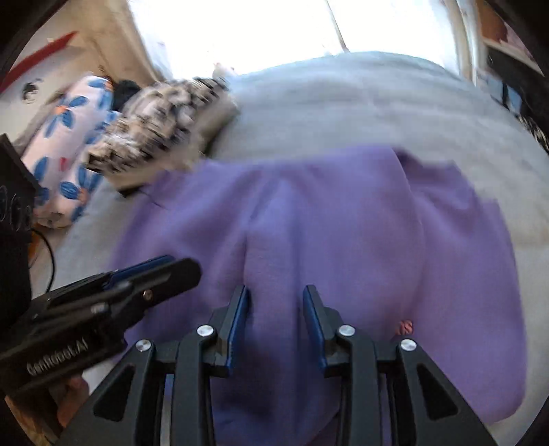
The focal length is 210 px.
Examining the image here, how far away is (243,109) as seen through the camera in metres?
0.463

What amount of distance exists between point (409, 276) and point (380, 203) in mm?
54

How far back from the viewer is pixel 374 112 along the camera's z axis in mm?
318

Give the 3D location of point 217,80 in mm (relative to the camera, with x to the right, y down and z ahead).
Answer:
(-120, -323, 337)

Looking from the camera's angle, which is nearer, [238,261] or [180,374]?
[180,374]

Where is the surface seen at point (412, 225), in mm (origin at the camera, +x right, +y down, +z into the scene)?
(93, -7, 120)

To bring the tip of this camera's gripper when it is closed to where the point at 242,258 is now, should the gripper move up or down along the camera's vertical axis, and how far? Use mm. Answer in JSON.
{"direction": "up", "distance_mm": 21}

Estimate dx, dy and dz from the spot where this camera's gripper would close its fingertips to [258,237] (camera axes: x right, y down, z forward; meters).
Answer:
(-0.013, -0.036, 0.017)

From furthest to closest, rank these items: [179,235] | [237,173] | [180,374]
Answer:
[237,173], [179,235], [180,374]

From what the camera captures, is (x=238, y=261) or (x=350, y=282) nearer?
(x=350, y=282)

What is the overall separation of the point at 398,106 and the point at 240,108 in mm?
384

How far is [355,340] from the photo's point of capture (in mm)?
67

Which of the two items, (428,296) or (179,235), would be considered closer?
(428,296)

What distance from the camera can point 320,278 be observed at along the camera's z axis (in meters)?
0.123

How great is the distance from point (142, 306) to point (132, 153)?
12.91 inches

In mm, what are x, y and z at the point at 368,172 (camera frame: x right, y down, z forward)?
(73, -50, 149)

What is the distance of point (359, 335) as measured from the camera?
0.070 m

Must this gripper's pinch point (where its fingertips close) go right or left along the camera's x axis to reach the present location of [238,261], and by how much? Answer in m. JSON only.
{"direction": "left", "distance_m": 0.027}

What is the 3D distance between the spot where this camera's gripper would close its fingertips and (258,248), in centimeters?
3.2

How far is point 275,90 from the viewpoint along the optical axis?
0.486 meters

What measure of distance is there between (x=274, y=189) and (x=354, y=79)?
1.659ft

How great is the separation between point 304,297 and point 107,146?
44.8 cm

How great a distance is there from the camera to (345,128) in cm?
30.5

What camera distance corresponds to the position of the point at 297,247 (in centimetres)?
13.7

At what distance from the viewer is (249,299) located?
11.7 cm

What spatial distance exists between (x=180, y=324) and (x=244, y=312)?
7.2cm

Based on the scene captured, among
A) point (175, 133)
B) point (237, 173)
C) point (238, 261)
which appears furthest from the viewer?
point (175, 133)
